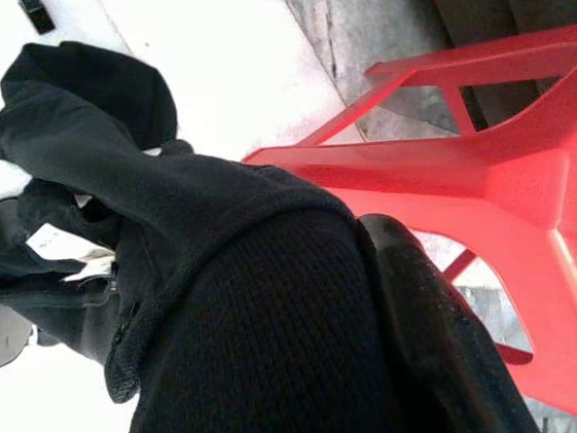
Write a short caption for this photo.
Dark garment beside red plastic furniture
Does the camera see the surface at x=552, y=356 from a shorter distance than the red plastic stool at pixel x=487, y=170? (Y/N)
N
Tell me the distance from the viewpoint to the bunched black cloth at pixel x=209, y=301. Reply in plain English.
Maybe 6.6 cm.
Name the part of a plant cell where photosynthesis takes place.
The chloroplast
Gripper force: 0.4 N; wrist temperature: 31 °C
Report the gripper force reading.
The gripper force is 0.4 N.
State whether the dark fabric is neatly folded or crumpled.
The dark fabric is crumpled.
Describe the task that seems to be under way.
Someone or something seems to be handling a piece of dark clothing.
